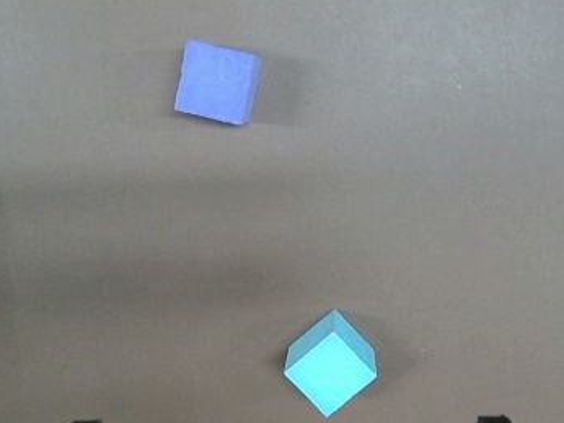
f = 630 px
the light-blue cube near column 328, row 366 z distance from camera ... 56.7 centimeters
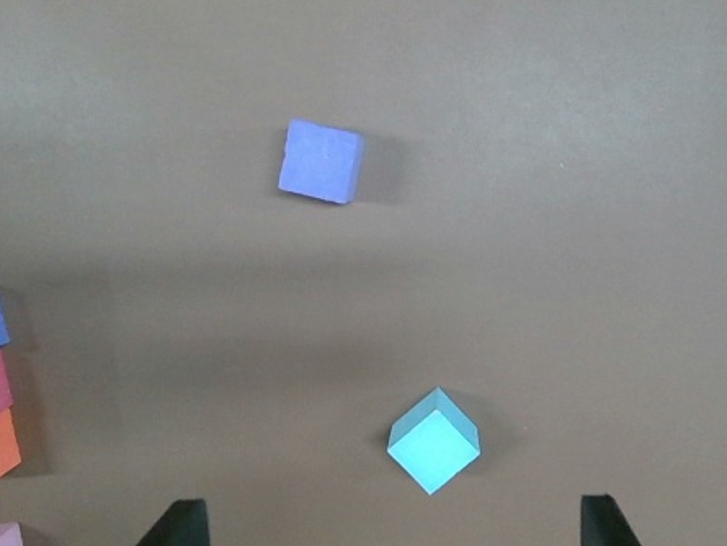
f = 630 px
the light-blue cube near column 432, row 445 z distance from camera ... 57.0 centimeters
